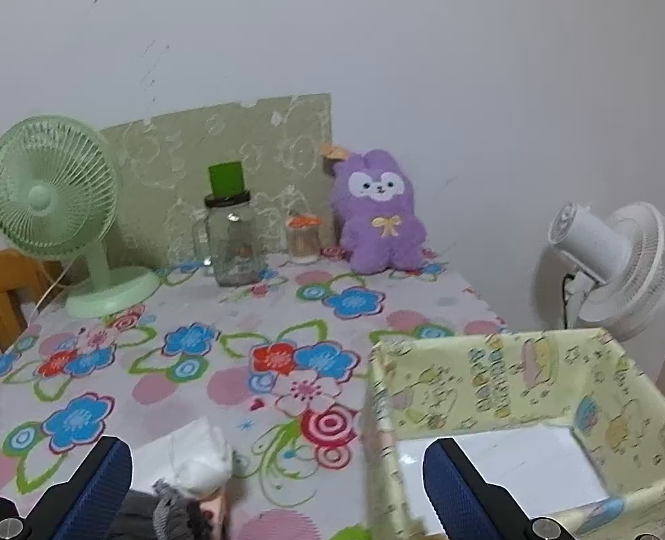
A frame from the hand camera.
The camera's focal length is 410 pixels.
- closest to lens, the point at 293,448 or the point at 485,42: the point at 293,448
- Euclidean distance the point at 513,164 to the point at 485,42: 24.9cm
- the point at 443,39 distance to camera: 66.5cm
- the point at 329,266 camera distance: 67.9cm
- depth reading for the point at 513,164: 76.7cm
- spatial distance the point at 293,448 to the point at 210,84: 60.1cm
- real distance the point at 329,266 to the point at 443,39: 47.8cm
